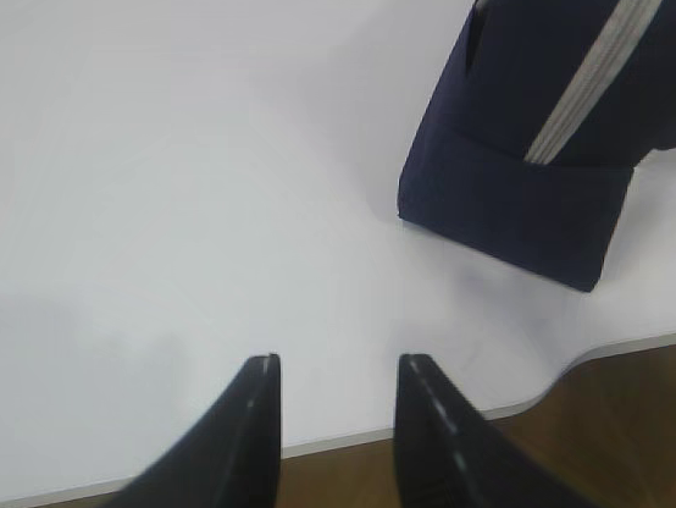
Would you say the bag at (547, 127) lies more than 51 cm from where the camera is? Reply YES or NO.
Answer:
NO
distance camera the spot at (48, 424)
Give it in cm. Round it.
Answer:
Roughly 33 cm
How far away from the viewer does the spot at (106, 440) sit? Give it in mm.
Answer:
Roughly 320 mm
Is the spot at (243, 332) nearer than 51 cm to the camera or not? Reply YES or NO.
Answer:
YES
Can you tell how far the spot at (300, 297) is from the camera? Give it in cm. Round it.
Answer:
Roughly 37 cm
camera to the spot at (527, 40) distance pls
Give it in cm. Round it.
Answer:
Roughly 26 cm
